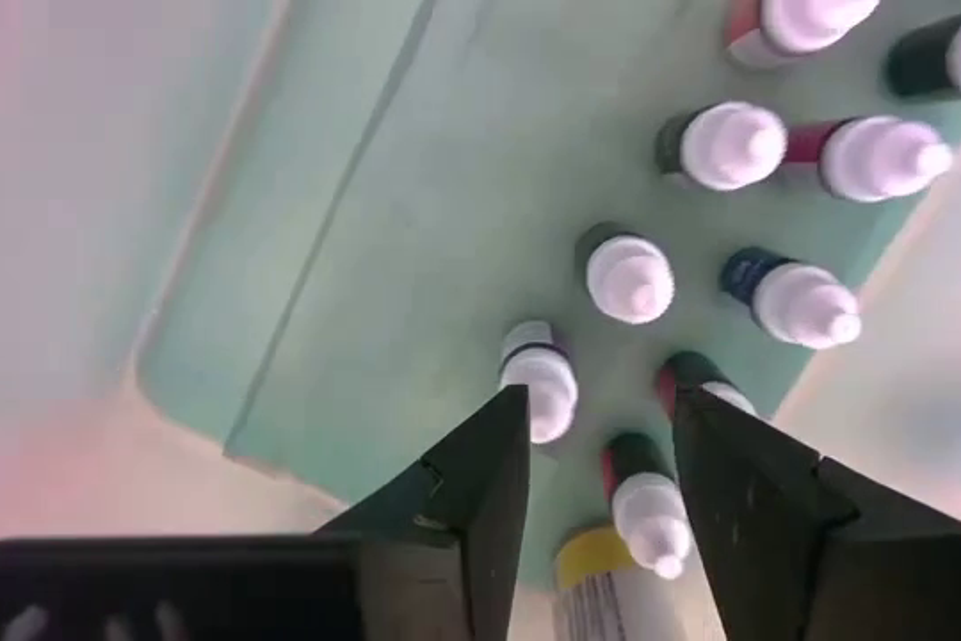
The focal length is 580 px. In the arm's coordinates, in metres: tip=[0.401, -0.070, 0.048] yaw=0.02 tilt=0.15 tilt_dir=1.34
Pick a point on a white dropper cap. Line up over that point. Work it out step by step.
White dropper cap: pixel (629, 269)
Where the gripper would land: (587, 342)
Offset right in the picture ≈ 0.005 m
Offset up in the picture ≈ 0.026 m
Picture right, in the arm's axes = (cos(yaw), sin(yaw)) = (cos(0.02), sin(0.02)) = (1.000, 0.020)
Picture up, in the arm's axes = (-sin(yaw), cos(yaw)) = (-0.020, 1.000)
Move = offset right × picture right + offset up × picture up = 0.005 × (1.000, 0.020) + 0.026 × (-0.020, 1.000) = (0.004, 0.026) m
Target = tip + move = (0.401, -0.070) + (0.004, 0.026) = (0.405, -0.044) m
Distance to move = √(0.004² + 0.026²) = 0.026 m
Lined up before the move (within 0.02 m)? 0.026 ≥ 0.02, so no
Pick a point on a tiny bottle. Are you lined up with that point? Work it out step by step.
Tiny bottle: pixel (721, 143)
Where the gripper would land: (587, 342)
Offset right in the picture ≈ 0.023 m
Offset up in the picture ≈ 0.051 m
Picture right, in the arm's axes = (cos(yaw), sin(yaw)) = (cos(0.02), sin(0.02)) = (1.000, 0.020)
Picture up, in the arm's axes = (-sin(yaw), cos(yaw)) = (-0.020, 1.000)
Move = offset right × picture right + offset up × picture up = 0.023 × (1.000, 0.020) + 0.051 × (-0.020, 1.000) = (0.022, 0.051) m
Target = tip + move = (0.401, -0.070) + (0.022, 0.051) = (0.423, -0.019) m
Distance to move = √(0.022² + 0.051²) = 0.056 m
Lined up (within 0.02 m)? 0.056 ≥ 0.02, so no
